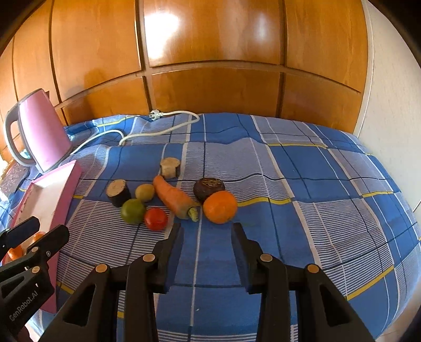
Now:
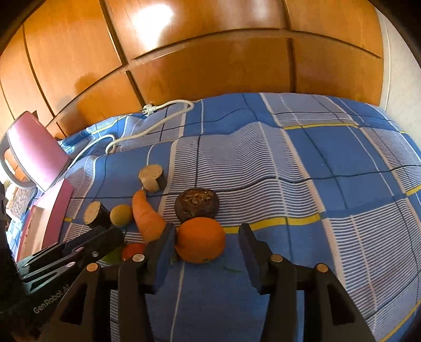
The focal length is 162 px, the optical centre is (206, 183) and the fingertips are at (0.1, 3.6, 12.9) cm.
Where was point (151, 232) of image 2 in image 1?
[179, 200]
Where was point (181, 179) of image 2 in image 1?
[192, 171]
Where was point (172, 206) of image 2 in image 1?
[188, 188]
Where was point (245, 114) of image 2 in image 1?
[239, 130]
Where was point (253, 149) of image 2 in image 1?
[246, 155]
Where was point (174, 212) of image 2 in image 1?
[191, 192]
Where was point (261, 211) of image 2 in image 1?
[252, 194]
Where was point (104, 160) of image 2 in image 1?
[119, 149]
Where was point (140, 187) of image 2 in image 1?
[157, 174]
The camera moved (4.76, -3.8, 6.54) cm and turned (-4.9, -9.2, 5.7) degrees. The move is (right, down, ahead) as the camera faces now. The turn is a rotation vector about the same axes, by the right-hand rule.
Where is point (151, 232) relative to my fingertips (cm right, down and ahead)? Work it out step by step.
Match in image 1: (179, 200)
Lens distortion: small
Without the rotation = (179, 200) rotated by (4.9, 9.2, -5.7) degrees = (206, 187)
Shift in x = 206 - 151 = 55 px
Pixels from centre = 206 - 206 = 0 px
Depth = (focal length * move right - pixels from centre * move ahead) / shift = (162 * 4.76 - 0 * 6.54) / 55 = (771.12 - 0) / 55 = 771.12 / 55 = 14.0 cm
Right of the camera ~ -5.2 cm
Down from the camera ~ 4.5 cm
Offset = (right, down, depth) - fingertips = (-5.2, 4.5, 14.0) - (0.1, 3.6, 12.9) = (-5.3, 0.9, 1.1) cm
Between the fingers? no
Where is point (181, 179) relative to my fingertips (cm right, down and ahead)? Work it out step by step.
Match in image 1: (192, 171)
Lens distortion: small
Without the rotation = (192, 171) rotated by (4.9, 9.2, -5.7) degrees = (216, 157)
Shift in x = 216 - 181 = 35 px
Pixels from centre = 216 - 206 = 10 px
Depth = (focal length * move right - pixels from centre * move ahead) / shift = (162 * 4.76 - 10 * 6.54) / 35 = (771.12 - 65.4) / 35 = 705.72 / 35 = 20.2 cm
Right of the camera = (x - centre x) * depth / focal length = (181 - 206) * 20.2 / 162 = -3.1 cm
Down from the camera = (y - centre y) * depth / focal length = (179 - 183) * 20.2 / 162 = -0.5 cm
Offset = (right, down, depth) - fingertips = (-3.1, -0.5, 20.2) - (0.1, 3.6, 12.9) = (-3.2, -4.1, 7.3) cm
Between the fingers? no
